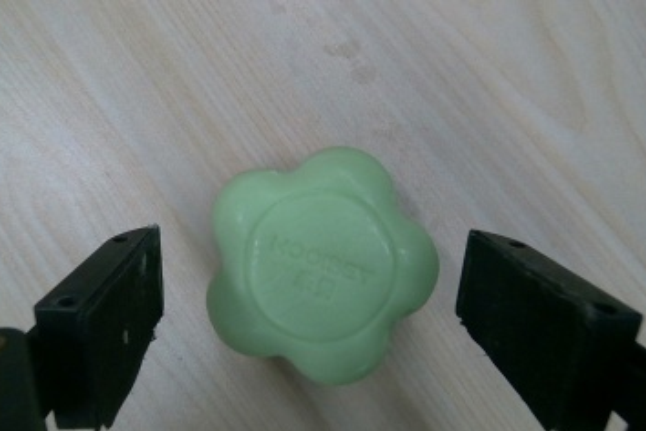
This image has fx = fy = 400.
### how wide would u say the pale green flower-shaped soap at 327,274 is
5.7 cm

